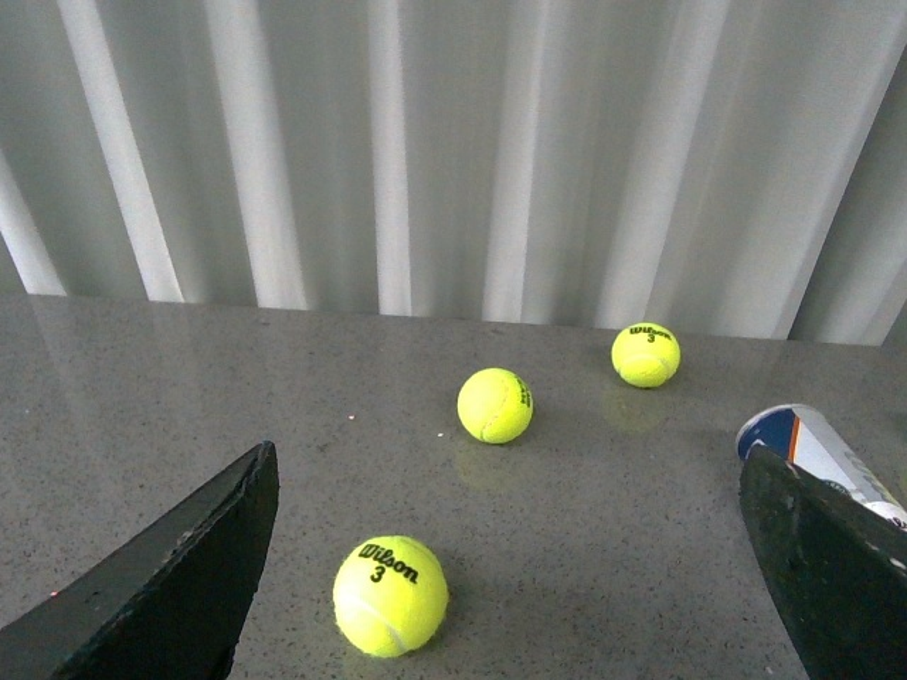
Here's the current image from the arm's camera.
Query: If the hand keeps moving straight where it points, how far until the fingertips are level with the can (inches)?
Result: About 9.4 in.
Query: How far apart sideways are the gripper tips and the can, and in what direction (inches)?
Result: Should be 9.2 in to the right.
